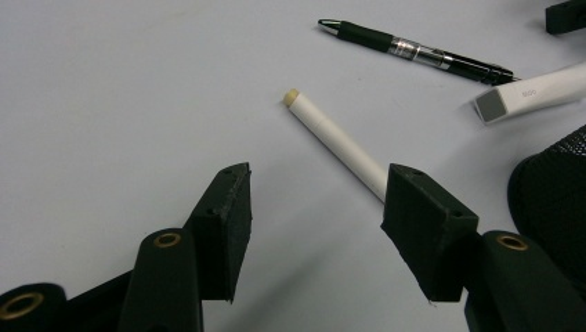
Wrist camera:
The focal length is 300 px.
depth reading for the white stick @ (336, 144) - 0.168 meters
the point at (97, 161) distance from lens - 0.162 meters
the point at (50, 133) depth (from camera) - 0.167 meters
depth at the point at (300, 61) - 0.207 meters
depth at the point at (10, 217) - 0.145 meters
